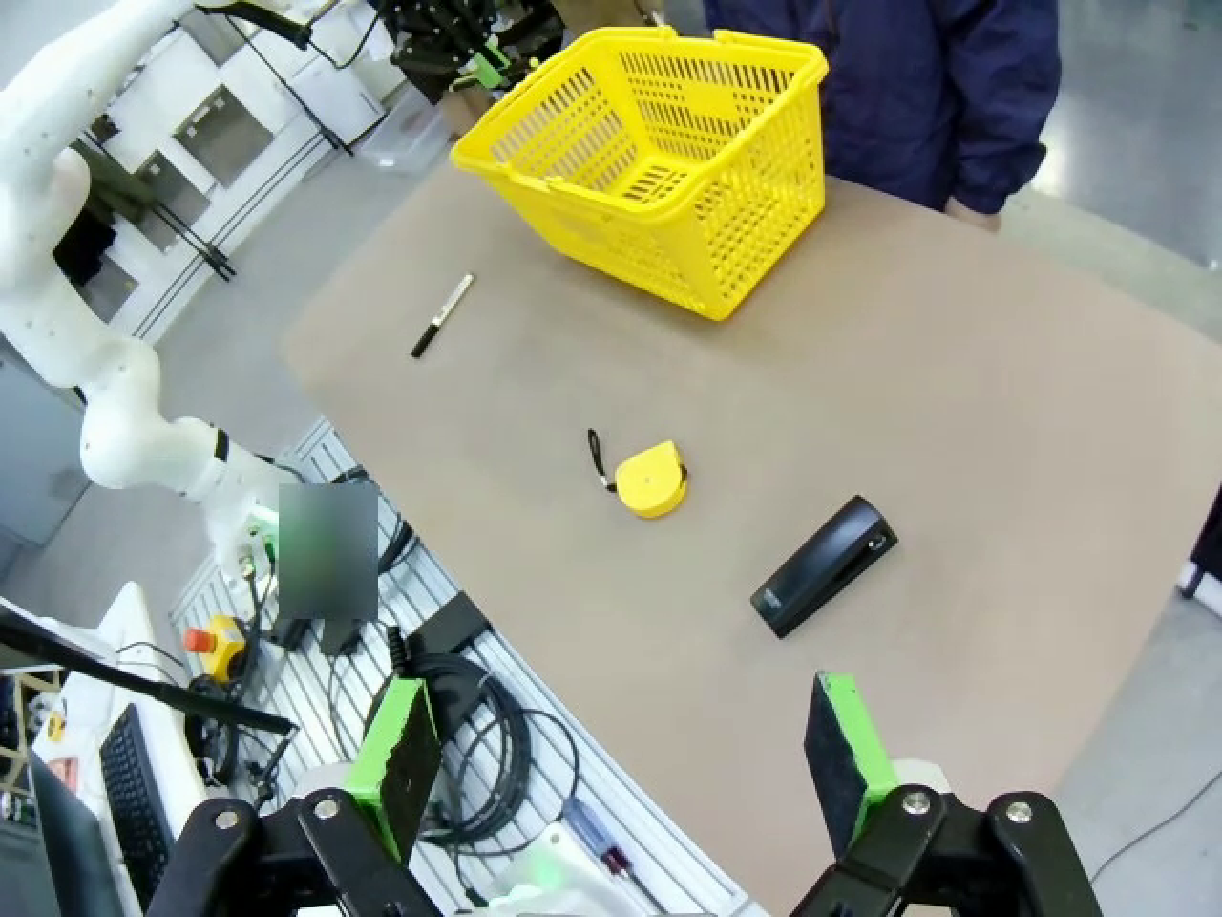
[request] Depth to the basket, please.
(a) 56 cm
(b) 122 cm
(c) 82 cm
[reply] (c) 82 cm
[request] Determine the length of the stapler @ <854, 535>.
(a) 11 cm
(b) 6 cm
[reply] (a) 11 cm
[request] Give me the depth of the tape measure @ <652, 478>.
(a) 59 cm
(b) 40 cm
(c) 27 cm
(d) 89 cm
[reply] (a) 59 cm
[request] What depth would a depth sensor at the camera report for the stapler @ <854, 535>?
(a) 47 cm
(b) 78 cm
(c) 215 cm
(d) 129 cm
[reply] (a) 47 cm
